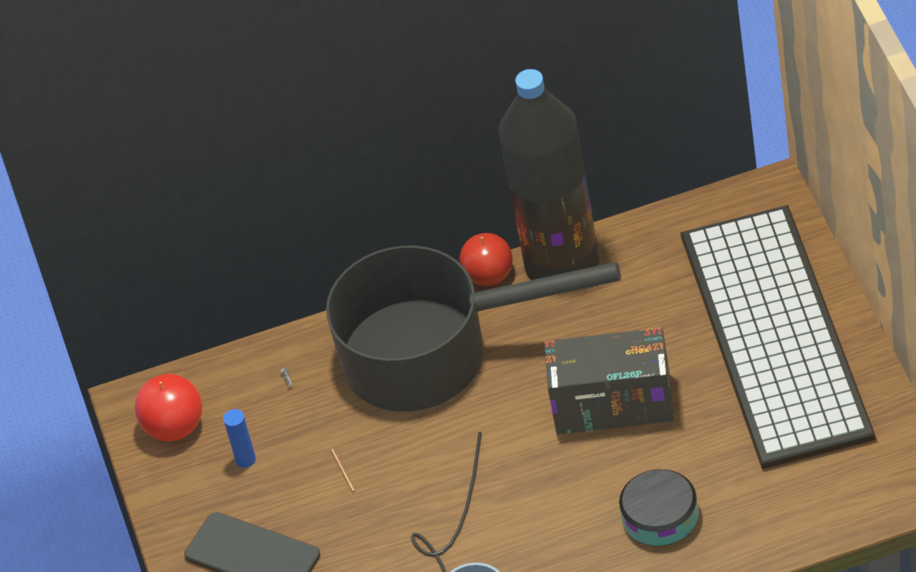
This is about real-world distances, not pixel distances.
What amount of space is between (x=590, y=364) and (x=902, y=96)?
55.9 centimetres

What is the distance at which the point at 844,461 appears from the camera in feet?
13.871

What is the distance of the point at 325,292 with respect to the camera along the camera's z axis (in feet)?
15.766

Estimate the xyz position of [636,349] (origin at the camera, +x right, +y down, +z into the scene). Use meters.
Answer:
(0.198, 0.071, 4.261)

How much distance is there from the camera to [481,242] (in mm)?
4434

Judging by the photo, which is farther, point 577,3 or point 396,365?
point 577,3

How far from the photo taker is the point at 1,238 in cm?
556.7

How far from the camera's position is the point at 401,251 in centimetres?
439.8

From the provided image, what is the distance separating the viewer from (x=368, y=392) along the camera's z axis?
4.355 m

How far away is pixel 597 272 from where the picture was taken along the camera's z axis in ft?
14.092

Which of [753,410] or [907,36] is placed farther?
[907,36]

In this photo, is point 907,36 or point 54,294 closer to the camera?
point 54,294

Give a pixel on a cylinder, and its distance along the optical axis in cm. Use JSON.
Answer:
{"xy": [239, 438], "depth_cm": 429.8}

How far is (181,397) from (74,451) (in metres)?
0.983

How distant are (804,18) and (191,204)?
32.85 inches

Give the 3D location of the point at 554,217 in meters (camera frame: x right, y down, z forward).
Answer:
(0.110, -0.078, 4.348)

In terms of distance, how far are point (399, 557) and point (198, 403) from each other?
0.310 metres

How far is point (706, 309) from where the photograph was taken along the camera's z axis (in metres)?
4.388
